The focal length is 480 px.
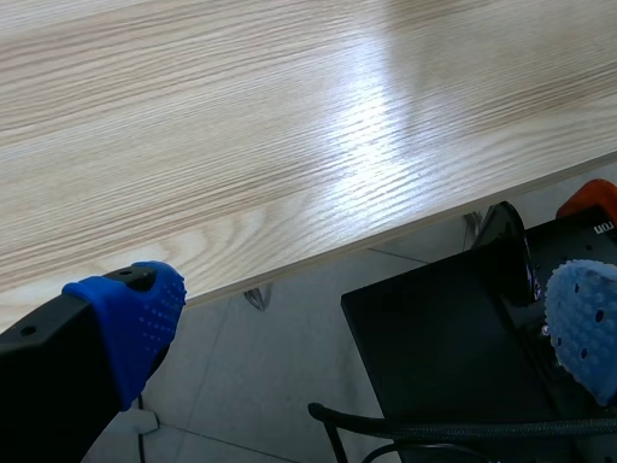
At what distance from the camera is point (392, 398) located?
1.394ft

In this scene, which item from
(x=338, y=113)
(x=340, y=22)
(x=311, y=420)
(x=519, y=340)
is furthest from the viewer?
(x=311, y=420)

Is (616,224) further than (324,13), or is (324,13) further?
(616,224)

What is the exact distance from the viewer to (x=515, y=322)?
17.21 inches

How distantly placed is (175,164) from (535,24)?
233 millimetres

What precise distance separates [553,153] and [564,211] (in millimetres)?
273

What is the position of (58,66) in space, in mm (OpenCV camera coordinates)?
(-147, -96, 289)

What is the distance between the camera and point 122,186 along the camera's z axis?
0.26 metres

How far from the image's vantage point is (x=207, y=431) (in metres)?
0.86

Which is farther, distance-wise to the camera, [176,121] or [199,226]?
[176,121]

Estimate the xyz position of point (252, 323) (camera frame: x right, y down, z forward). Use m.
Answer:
(-0.111, 0.184, 0.940)

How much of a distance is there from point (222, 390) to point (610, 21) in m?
0.82

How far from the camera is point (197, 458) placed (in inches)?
33.28

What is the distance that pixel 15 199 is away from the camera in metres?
0.25

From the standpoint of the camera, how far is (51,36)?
299 mm

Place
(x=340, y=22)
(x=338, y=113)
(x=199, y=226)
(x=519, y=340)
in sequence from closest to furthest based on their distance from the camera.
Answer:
(x=199, y=226) → (x=338, y=113) → (x=340, y=22) → (x=519, y=340)

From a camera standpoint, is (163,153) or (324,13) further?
(324,13)

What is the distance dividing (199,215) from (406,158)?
11.4 centimetres

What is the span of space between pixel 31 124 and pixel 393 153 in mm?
201

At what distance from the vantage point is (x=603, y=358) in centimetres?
8.9

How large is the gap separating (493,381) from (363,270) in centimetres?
56.2

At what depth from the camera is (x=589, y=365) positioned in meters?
0.09

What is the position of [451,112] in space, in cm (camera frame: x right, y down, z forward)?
(8.1, -6.7, 26.9)
